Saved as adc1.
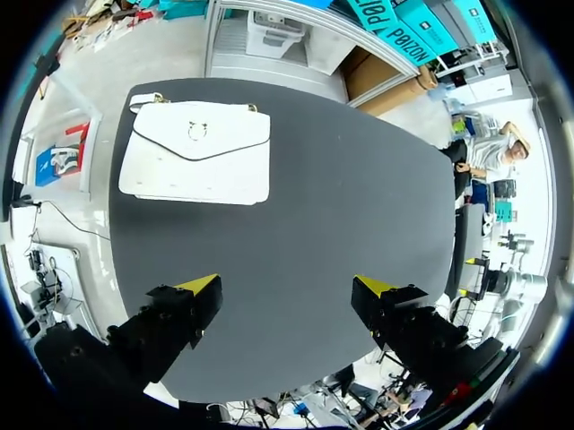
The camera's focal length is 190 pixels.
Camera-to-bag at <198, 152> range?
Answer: Approx. 204 mm.
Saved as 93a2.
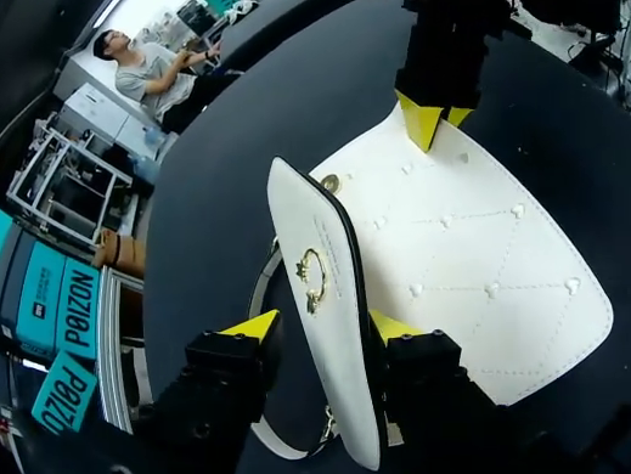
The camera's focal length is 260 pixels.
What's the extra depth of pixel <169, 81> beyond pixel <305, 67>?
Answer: Approx. 793 mm.
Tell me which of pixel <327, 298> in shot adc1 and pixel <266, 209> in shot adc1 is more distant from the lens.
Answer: Pixel <327, 298> in shot adc1.
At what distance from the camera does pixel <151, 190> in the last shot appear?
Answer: Approx. 3063 mm.
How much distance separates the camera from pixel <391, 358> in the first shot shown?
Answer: Approx. 1504 mm.
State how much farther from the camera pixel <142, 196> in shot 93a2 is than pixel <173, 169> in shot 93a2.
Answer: Approx. 2561 mm.
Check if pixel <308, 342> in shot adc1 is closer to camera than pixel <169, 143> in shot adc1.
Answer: No.
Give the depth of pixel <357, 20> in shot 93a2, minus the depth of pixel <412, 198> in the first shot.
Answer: -107 mm.
